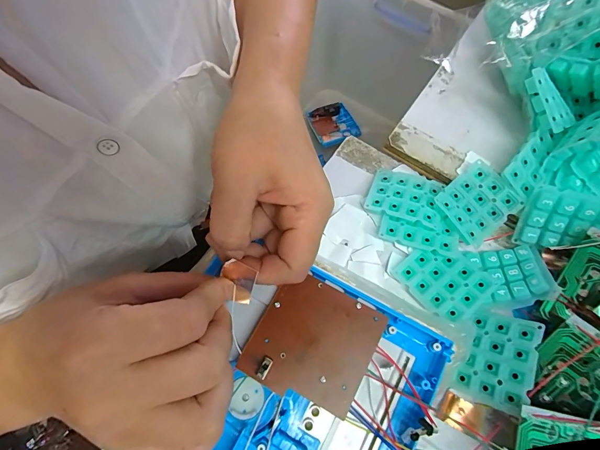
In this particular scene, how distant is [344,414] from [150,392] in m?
0.117

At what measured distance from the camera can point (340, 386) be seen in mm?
208

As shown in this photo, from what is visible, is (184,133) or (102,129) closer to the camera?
(102,129)

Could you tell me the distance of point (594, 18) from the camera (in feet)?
0.812

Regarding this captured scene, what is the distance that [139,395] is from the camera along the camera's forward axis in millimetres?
144

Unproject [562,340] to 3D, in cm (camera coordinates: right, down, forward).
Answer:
(16.5, 7.3, 21.4)

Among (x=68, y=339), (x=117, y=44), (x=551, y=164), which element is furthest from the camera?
(x=551, y=164)

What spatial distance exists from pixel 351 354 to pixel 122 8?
228mm

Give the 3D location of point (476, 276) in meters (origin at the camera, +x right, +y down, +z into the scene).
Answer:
(0.132, 0.038, 0.254)

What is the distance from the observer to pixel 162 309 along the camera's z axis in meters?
0.153

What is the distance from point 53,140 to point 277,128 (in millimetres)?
116

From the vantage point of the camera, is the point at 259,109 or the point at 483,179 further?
the point at 483,179

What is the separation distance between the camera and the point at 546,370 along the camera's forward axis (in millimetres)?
218

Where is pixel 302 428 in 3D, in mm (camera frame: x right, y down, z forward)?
(1, 124, 207)

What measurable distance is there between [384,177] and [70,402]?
25.5cm

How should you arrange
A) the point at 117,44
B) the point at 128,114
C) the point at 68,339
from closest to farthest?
the point at 68,339 < the point at 117,44 < the point at 128,114

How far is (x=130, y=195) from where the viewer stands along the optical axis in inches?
8.23

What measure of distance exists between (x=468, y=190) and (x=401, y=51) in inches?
28.82

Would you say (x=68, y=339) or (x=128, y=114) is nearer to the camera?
(x=68, y=339)

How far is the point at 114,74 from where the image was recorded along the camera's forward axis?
7.07 inches

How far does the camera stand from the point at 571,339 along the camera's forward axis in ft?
0.694

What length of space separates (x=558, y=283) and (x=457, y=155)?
0.125m

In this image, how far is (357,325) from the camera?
0.222 meters
